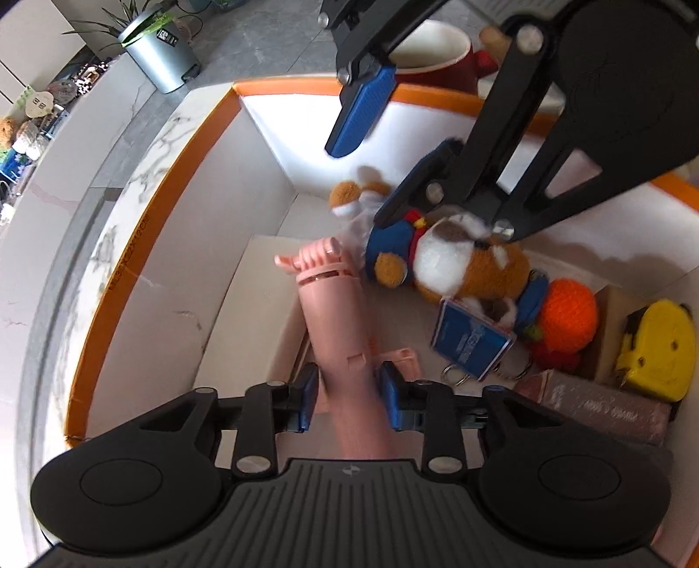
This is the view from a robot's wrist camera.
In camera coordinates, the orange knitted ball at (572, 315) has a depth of 0.144 m.
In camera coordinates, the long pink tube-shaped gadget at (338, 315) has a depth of 0.140 m.
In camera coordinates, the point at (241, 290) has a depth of 0.217 m.
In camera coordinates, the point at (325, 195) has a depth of 0.236 m.
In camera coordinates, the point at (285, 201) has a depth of 0.243 m.
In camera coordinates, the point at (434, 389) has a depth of 0.096 m.
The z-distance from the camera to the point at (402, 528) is 0.044 m.
